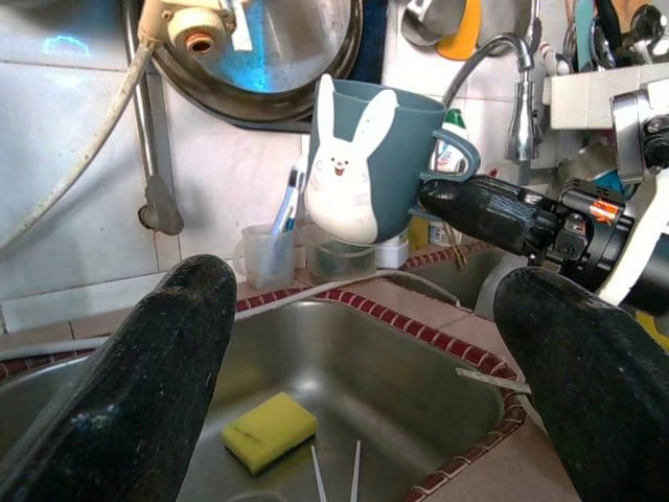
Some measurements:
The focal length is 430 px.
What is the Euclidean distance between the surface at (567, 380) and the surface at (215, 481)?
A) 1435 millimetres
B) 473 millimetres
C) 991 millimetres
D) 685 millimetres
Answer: B) 473 millimetres
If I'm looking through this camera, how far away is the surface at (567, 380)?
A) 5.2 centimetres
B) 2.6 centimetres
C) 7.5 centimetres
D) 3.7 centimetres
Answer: C) 7.5 centimetres
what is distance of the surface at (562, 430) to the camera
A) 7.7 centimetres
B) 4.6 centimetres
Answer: A) 7.7 centimetres
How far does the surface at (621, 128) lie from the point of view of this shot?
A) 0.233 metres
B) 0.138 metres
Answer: A) 0.233 metres
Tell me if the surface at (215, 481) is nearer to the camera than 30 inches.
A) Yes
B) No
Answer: A) Yes
